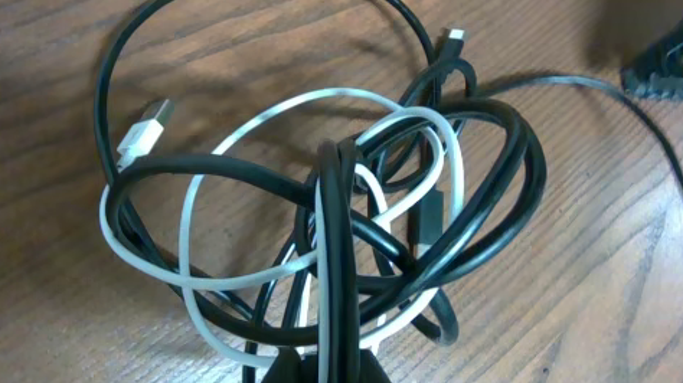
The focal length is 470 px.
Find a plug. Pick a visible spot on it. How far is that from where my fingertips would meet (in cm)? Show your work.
Where the fingertips would meet: at (322, 376), depth ≈ 9.5 cm
Plug: at (143, 136), depth ≈ 18.5 cm
Ahead = object depth - fingertip depth = 18.5 - 9.5 = 9.0 cm
Right of the fingertips ≈ -7.2 cm
Down from the fingertips ≈ -6.3 cm
Distance = √(ahead² + right² + down²) = √(9.0² + (-7.2)² + (-6.3)²) = 13.1 cm
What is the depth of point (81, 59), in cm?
18.6
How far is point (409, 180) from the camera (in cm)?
22.1
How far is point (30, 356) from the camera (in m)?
0.165
